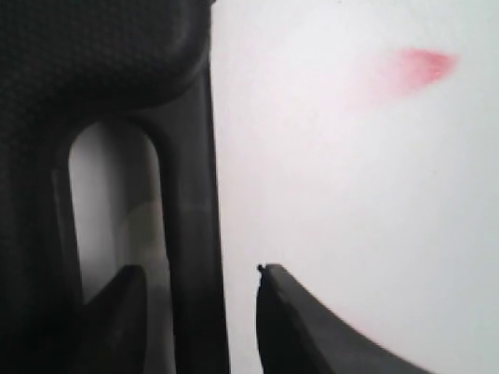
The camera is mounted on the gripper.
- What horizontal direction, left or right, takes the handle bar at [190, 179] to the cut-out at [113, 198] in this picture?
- left
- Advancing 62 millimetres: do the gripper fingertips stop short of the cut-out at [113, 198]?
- nope
